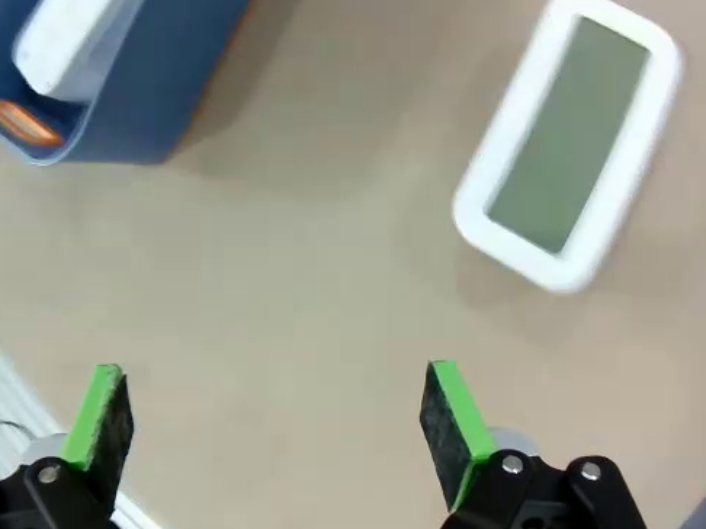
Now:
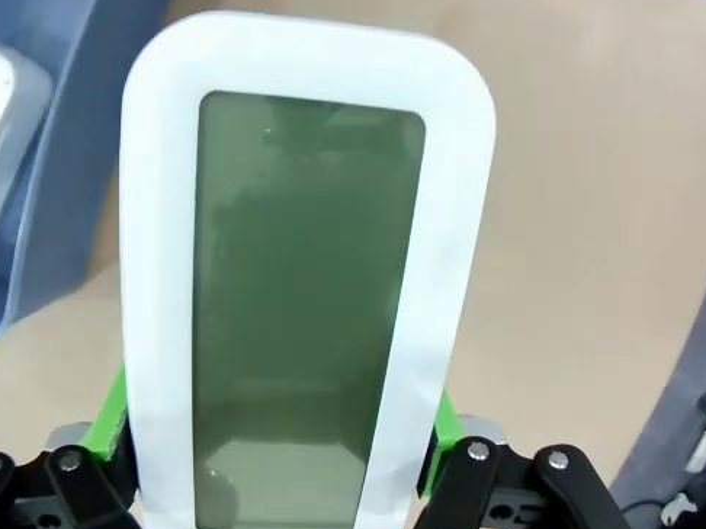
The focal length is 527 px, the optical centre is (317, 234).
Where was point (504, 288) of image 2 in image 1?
hidden
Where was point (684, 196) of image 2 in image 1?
out of view
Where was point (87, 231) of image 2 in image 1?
[185, 97]
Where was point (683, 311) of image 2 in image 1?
out of view
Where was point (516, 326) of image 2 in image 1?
[618, 265]
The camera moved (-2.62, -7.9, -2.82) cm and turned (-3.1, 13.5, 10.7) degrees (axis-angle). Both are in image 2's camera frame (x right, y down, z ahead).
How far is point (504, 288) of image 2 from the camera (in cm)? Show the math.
Same point in image 1: hidden, so can't triangulate
Depth ~ 30.7 cm
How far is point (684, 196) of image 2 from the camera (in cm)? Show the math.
Same point in image 1: out of view, so can't triangulate
Depth ~ 28.4 cm
